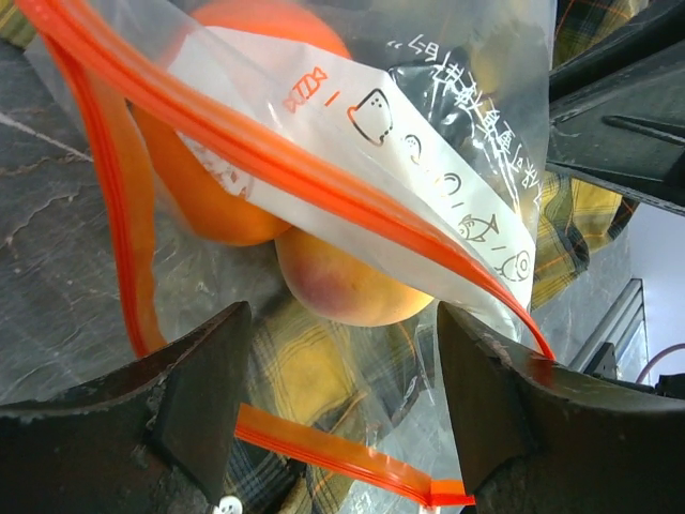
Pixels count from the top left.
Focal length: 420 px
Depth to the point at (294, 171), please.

4.0 in.

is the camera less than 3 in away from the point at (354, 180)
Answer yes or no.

No.

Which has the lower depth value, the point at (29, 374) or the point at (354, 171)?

The point at (354, 171).

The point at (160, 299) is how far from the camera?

6.5 in.

